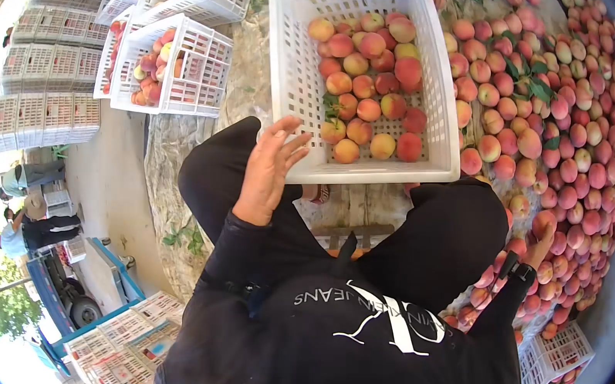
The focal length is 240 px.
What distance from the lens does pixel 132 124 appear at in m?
1.12

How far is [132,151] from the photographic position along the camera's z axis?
114.0cm

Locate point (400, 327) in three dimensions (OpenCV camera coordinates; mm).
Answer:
(108, 158, 226)

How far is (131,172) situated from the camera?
3.839 feet

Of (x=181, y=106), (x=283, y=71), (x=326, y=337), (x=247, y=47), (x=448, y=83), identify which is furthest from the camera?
(x=247, y=47)

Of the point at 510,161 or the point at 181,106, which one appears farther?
the point at 181,106

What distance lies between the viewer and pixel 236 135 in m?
0.40

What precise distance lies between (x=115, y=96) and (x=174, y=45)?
1.603 feet

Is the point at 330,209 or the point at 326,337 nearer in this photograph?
the point at 326,337

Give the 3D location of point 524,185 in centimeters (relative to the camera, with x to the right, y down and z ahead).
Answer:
(64.8, -1.0, 48.2)

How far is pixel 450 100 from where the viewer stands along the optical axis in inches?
12.89

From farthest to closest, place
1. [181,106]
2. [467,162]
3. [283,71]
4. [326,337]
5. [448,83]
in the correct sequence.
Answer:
[181,106], [467,162], [283,71], [448,83], [326,337]

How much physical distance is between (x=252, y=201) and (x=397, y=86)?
510mm

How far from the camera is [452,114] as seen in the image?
1.084ft

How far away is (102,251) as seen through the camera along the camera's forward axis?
1.23 m

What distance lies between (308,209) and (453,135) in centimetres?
53.7

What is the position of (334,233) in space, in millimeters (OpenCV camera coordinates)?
(87, 133, 749)

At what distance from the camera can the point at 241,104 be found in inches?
32.29

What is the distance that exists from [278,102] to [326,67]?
0.916 ft

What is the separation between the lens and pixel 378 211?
0.71 meters

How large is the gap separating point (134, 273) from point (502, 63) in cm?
237.9

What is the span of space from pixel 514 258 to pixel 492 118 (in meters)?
0.38
